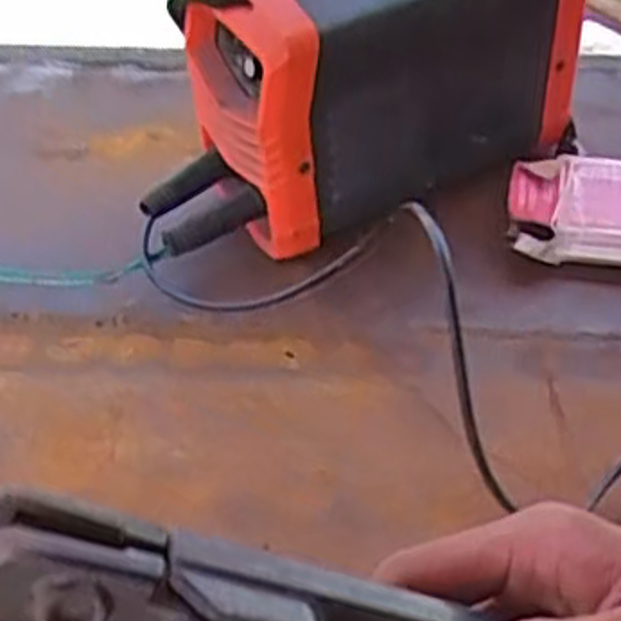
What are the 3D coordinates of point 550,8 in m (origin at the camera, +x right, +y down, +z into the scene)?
(0.153, -0.191, 0.681)

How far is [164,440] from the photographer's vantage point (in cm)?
61.7

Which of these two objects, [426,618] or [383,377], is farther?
[383,377]

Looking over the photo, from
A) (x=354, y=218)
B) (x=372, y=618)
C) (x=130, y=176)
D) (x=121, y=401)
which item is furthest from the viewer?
(x=130, y=176)

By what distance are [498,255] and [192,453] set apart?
0.824ft

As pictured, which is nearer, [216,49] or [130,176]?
[216,49]

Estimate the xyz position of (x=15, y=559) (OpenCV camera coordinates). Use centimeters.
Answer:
(-6.2, 5.2, 22.4)

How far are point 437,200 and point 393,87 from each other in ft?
0.29

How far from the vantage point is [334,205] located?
69.7 centimetres

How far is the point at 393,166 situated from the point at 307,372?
0.15 meters

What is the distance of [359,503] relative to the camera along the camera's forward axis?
23.18 inches

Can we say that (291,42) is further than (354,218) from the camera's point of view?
No

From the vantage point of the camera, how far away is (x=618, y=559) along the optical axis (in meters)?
0.27

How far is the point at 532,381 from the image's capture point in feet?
2.08

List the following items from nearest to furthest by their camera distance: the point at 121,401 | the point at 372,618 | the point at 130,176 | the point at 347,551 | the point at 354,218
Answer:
1. the point at 372,618
2. the point at 347,551
3. the point at 121,401
4. the point at 354,218
5. the point at 130,176

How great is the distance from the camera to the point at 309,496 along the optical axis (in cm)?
59.2

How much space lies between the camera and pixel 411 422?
2.045ft

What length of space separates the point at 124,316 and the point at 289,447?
0.489 ft

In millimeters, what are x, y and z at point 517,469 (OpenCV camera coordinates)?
(120, 92, 598)

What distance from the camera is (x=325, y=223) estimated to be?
703mm

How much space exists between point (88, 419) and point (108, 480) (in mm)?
42

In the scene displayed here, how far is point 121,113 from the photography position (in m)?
0.84

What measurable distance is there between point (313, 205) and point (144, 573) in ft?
1.49
